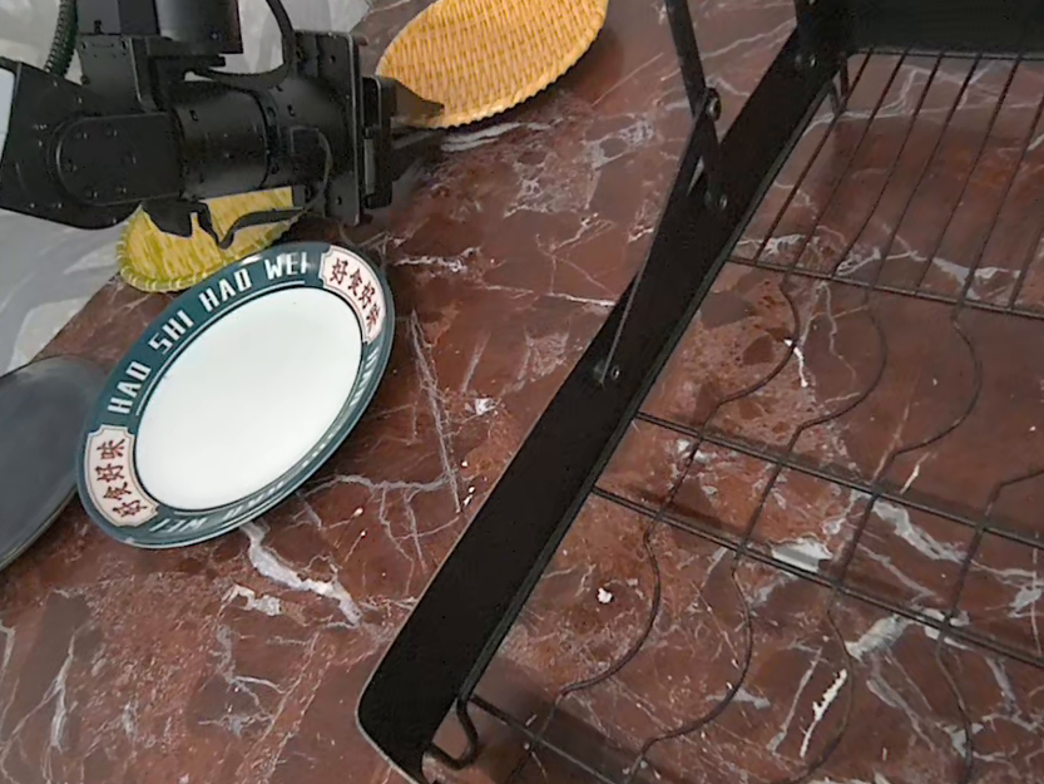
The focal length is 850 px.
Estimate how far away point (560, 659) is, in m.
0.339
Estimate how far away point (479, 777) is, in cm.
32.1
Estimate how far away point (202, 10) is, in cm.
40.7
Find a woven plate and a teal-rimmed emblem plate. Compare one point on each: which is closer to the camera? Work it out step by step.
Woven plate: at (505, 31), depth ≈ 62.9 cm
Teal-rimmed emblem plate: at (238, 393), depth ≈ 50.1 cm
Comparison: 50.1 < 62.9
Closer to the camera: teal-rimmed emblem plate
